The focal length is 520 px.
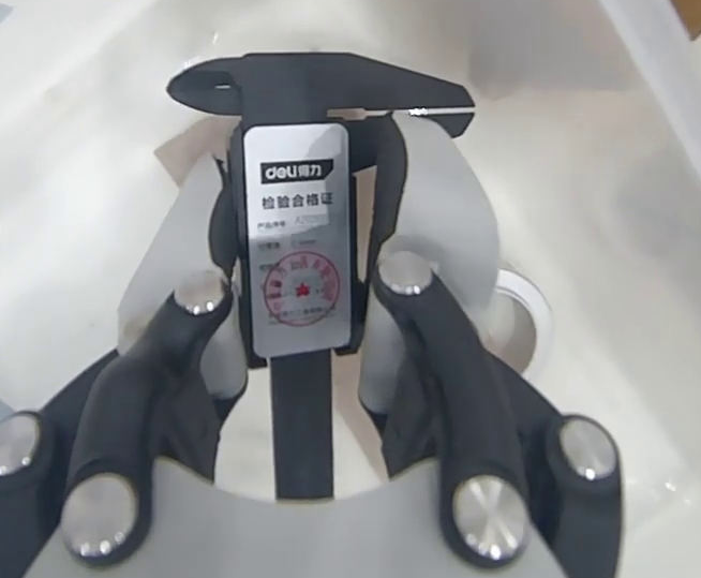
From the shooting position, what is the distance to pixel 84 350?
0.561 ft

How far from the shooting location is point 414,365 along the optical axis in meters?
0.085

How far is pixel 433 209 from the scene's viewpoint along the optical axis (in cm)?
9.7

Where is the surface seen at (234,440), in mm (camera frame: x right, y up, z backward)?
(-41, -53, -193)

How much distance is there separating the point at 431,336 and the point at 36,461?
0.058 metres

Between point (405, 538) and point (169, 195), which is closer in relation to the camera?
point (405, 538)

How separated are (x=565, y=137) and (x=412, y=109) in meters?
0.069

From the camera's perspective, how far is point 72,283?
0.529 ft

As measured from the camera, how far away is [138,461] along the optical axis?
0.067 m

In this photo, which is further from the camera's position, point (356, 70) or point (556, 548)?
point (356, 70)

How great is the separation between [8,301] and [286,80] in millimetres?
123

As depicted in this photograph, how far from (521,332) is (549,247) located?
30mm

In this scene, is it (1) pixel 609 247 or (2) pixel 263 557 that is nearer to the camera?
(2) pixel 263 557

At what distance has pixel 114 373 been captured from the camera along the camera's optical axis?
76mm

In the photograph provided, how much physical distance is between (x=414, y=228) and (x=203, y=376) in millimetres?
45

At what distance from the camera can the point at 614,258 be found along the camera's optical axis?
0.611ft

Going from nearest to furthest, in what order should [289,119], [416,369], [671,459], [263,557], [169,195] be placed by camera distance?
[263,557], [416,369], [289,119], [169,195], [671,459]

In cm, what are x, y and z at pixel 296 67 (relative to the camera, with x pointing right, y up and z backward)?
(-1.1, 4.8, -10.5)

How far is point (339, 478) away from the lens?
205mm

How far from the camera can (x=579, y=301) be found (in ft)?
0.626

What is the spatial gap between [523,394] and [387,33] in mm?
111

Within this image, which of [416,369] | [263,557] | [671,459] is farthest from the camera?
[671,459]

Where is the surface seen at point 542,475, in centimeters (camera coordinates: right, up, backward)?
(2.5, -2.4, -7.6)
